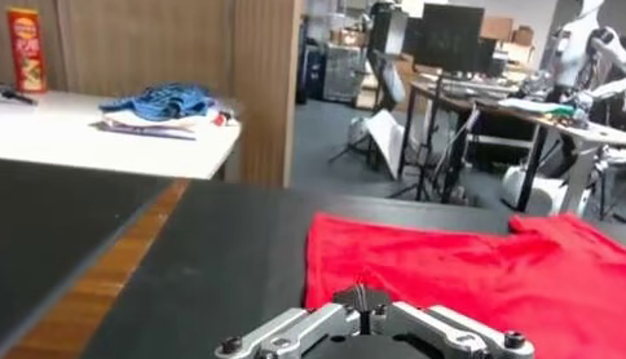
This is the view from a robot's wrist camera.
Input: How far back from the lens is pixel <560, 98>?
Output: 265.3 centimetres from the camera.
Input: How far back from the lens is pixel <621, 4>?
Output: 595.4 centimetres from the camera.
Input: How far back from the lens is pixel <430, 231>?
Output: 58.0 centimetres from the camera.
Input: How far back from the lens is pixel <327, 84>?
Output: 631.1 centimetres from the camera.
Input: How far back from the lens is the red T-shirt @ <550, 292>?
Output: 46.0 centimetres from the camera.
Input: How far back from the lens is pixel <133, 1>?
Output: 132.2 centimetres from the camera.
